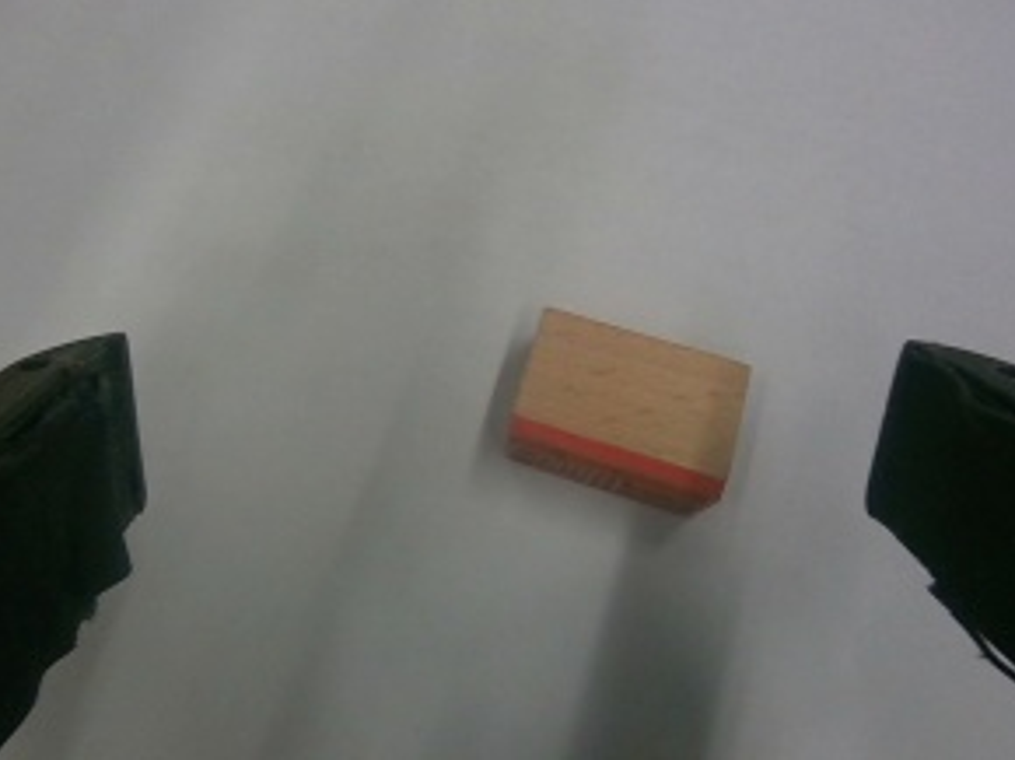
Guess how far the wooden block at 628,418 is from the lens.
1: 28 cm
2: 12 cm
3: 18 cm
2
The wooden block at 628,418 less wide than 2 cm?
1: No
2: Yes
1
